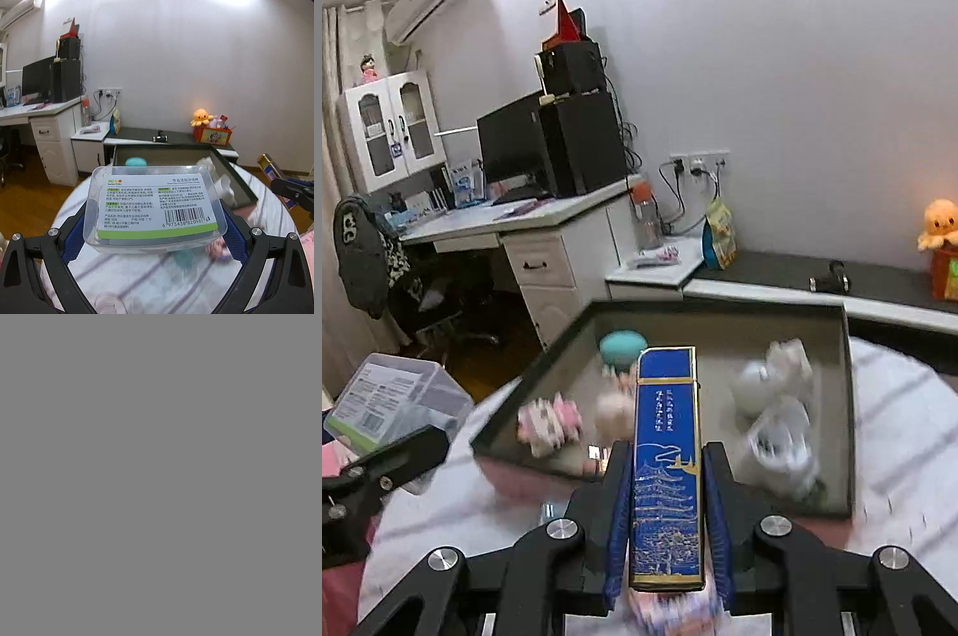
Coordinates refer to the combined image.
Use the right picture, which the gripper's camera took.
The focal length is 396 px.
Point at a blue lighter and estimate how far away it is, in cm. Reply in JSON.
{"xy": [668, 468], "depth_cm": 10.1}
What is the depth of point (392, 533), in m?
0.265
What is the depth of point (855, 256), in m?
1.233
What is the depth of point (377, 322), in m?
2.019
